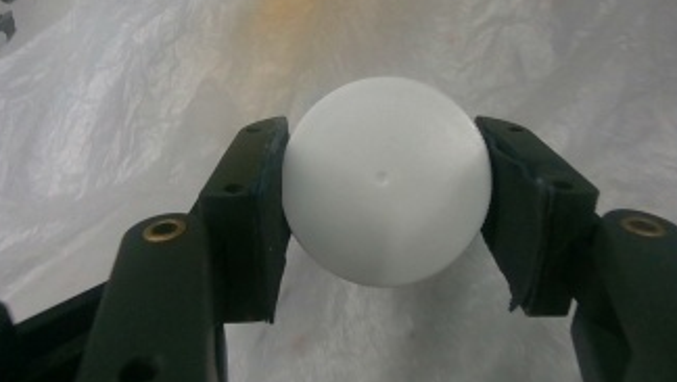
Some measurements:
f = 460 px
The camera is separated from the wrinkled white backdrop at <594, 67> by 15.9 centimeters.
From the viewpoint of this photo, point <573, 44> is 16.6 centimeters away.
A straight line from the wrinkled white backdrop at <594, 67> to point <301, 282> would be 13.0 centimeters long.
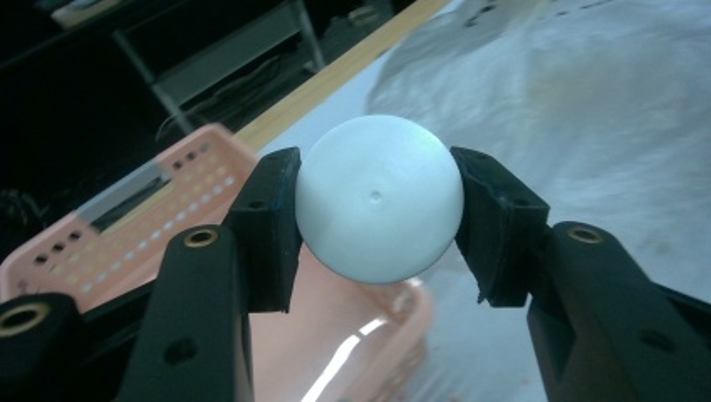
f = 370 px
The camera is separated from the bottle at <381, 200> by 8.4 centimeters.
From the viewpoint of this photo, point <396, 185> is 8.5 centimeters away.
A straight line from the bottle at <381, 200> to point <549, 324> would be 4.2 centimeters long.
